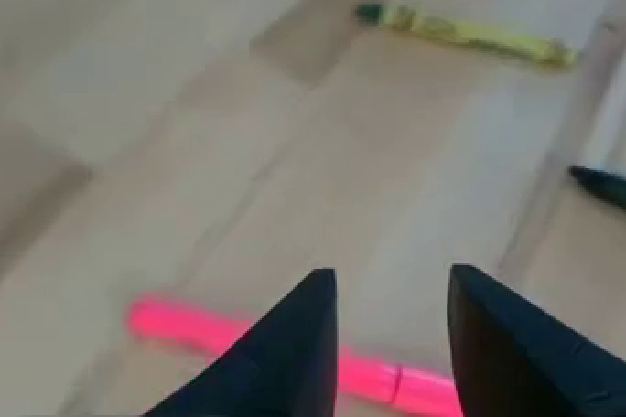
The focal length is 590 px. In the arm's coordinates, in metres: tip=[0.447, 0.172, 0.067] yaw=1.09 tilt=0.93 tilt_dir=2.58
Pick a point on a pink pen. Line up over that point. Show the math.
Pink pen: pixel (414, 390)
Going straight down, the gripper lands at: (342, 390)
Error right in the picture: about 0.021 m
Error up in the picture: about 0.001 m
Picture right, in the arm's axes = (cos(yaw), sin(yaw)) = (cos(1.09), sin(1.09)) = (0.462, 0.887)
Picture up, in the arm's axes = (-sin(yaw), cos(yaw)) = (-0.887, 0.462)
Move = error right * picture right + error up * picture up = 0.021 * (0.462, 0.887) + 0.001 * (-0.887, 0.462) = (0.009, 0.019) m
New position = tip + move = (0.447, 0.172) + (0.009, 0.019) = (0.456, 0.191) m
Distance to move = sqrt(0.009^2 + 0.019^2) = 0.021 m
Lined up before the move (within 0.02 m)? 0.021 >= 0.02, so no
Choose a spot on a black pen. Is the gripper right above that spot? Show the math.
Black pen: pixel (621, 191)
Going straight down, the gripper lands at: (342, 390)
Error right in the picture: about 0.097 m
Error up in the picture: about 0.067 m
Picture right, in the arm's axes = (cos(yaw), sin(yaw)) = (cos(1.09), sin(1.09)) = (0.462, 0.887)
Picture up, in the arm's axes = (-sin(yaw), cos(yaw)) = (-0.887, 0.462)
Move = error right * picture right + error up * picture up = 0.097 * (0.462, 0.887) + 0.067 * (-0.887, 0.462) = (-0.015, 0.117) m
New position = tip + move = (0.447, 0.172) + (-0.015, 0.117) = (0.432, 0.289) m
Distance to move = sqrt((-0.015)^2 + 0.117^2) = 0.118 m
Lined up (within 0.02 m)? 0.118 >= 0.02, so no
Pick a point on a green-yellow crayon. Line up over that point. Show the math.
Green-yellow crayon: pixel (462, 33)
Going straight down, the gripper lands at: (342, 390)
Error right in the picture: about 0.046 m
Error up in the picture: about 0.134 m
Picture right, in the arm's axes = (cos(yaw), sin(yaw)) = (cos(1.09), sin(1.09)) = (0.462, 0.887)
Picture up, in the arm's axes = (-sin(yaw), cos(yaw)) = (-0.887, 0.462)
Move = error right * picture right + error up * picture up = 0.046 * (0.462, 0.887) + 0.134 * (-0.887, 0.462) = (-0.098, 0.103) m
New position = tip + move = (0.447, 0.172) + (-0.098, 0.103) = (0.349, 0.275) m
Distance to move = sqrt((-0.098)^2 + 0.103^2) = 0.142 m
Lined up before the move (within 0.02 m)? 0.142 >= 0.02, so no
